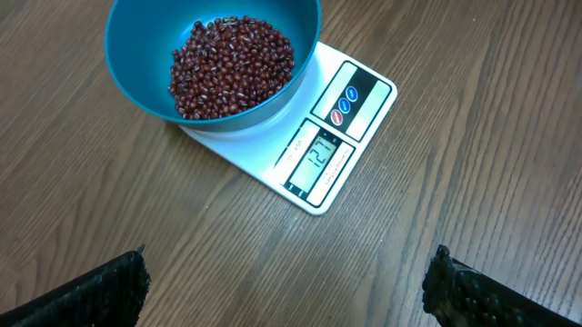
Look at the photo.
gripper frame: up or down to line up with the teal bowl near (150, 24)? Up.
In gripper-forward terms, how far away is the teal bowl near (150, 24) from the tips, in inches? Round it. 9 in.
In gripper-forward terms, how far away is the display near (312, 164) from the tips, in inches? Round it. 7 in.
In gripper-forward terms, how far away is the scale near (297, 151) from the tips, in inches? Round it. 7 in.
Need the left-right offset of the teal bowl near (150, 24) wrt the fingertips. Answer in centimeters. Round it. Left by 13 cm.
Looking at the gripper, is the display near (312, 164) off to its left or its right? Right.
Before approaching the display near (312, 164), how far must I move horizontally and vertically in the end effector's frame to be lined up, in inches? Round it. Right by 1 in, down by 2 in.
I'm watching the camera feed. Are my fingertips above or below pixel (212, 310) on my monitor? Above.
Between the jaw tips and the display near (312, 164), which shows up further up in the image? The display near (312, 164).
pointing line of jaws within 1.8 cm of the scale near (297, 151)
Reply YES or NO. NO.
